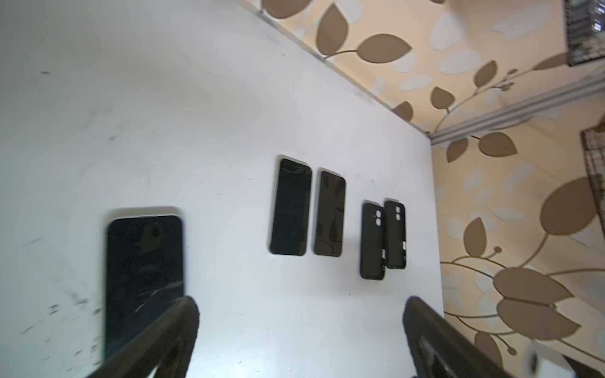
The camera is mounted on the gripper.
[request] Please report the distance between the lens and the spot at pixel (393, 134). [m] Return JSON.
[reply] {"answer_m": 0.593}
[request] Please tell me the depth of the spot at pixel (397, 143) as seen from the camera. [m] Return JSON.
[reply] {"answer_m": 0.599}
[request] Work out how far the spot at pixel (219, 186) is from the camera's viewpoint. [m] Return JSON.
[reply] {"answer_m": 0.296}
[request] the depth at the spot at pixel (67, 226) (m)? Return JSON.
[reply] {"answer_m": 0.207}
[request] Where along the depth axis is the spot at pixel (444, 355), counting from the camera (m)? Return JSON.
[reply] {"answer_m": 0.068}
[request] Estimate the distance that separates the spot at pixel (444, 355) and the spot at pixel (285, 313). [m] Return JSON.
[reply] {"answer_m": 0.295}
